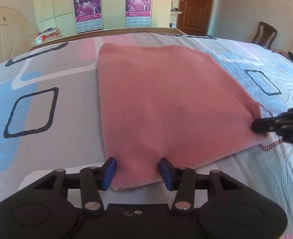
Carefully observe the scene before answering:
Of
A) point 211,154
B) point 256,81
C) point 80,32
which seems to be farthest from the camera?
point 80,32

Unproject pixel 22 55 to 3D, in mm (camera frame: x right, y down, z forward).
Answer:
(-436, -236, 372)

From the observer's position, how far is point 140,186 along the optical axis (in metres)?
0.146

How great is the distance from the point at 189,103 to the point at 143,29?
1.795m

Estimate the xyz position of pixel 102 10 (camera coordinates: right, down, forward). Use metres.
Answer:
(-0.626, -1.608, 1.756)

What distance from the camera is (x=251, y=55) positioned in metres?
0.450

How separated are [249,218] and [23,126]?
0.287 meters

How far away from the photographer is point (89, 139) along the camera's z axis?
183 mm

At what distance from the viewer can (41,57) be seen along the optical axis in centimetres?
34.7

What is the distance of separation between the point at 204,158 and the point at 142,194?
3.16 inches

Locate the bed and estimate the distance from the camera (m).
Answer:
(64, 72), 0.286 m

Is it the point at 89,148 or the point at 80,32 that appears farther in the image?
the point at 80,32

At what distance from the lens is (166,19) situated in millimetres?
2126

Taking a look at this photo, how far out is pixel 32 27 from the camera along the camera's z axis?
1.361m

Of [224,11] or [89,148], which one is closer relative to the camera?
[89,148]

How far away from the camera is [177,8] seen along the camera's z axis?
2224 millimetres

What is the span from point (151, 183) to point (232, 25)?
324.0cm

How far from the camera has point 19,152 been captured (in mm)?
158
